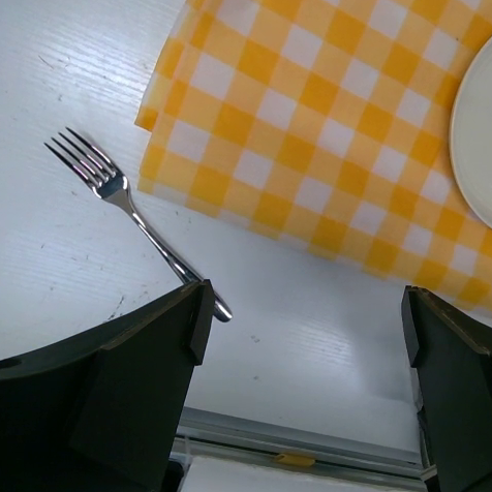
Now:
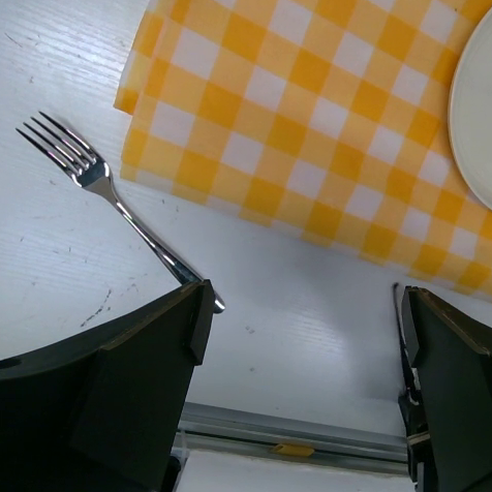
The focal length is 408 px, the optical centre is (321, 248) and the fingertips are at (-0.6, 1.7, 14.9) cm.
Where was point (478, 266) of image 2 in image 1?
[477, 282]
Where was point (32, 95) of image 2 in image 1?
[60, 112]
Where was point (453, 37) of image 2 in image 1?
[454, 64]
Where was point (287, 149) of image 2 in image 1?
[296, 166]
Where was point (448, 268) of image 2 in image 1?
[448, 283]
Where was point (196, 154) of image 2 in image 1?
[210, 169]
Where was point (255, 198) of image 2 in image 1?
[264, 212]
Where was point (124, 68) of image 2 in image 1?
[146, 89]
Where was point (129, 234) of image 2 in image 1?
[143, 243]
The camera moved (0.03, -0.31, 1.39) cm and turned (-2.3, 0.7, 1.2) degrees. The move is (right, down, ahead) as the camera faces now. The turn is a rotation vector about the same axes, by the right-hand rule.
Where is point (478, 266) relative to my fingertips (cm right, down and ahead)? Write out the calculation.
Match in image 1: (477, 282)
Lens distortion: small
Corrected for the turn = (477, 282) rotated by (2.3, -0.7, -1.2) degrees = (471, 262)
Disparity in x = 471 - 478 = -7 px, too small to triangulate
Depth by eye ≈ 37.3 cm
Right of the camera = (x - centre x) × depth / focal length = (478 - 321) × 37.3 / 408 = 14.4 cm
Down from the camera = (y - centre y) × depth / focal length = (266 - 248) × 37.3 / 408 = 1.6 cm
From the fingertips = (right, down, depth) - fingertips = (14.4, 1.6, 37.3) - (-0.6, 1.7, 14.9) = (15.0, -0.1, 22.4) cm
Is that point where the fingertips would close? no
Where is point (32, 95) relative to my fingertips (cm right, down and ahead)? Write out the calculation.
Match in image 1: (60, 112)
Lens distortion: small
Corrected for the turn = (60, 112) rotated by (2.3, -0.7, -1.2) degrees = (46, 98)
Disparity in x = 46 - 32 = 14 px
Pixels from centre = 46 - 321 = -275 px
Depth = (focal length × move right - pixels from centre × move ahead) / disparity = (408 × 0.03 - (-275) × 1.39) / 14 = (12.24 - (-382.25)) / 14 = 394.49 / 14 = 28.2 cm
Right of the camera ≈ -20.3 cm
Down from the camera ≈ -10.7 cm
From the fingertips = (right, down, depth) - fingertips = (-20.3, -10.7, 28.2) - (-0.6, 1.7, 14.9) = (-19.7, -12.4, 13.3) cm
Is that point where the fingertips would close? no
